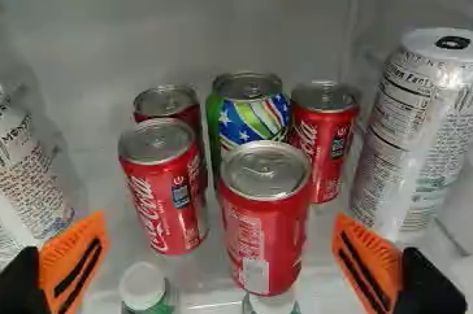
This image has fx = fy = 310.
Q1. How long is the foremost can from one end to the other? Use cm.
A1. 11.2 centimetres.

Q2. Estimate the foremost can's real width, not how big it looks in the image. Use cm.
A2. 5.1 centimetres.

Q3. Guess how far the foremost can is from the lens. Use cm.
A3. 18.1 centimetres.

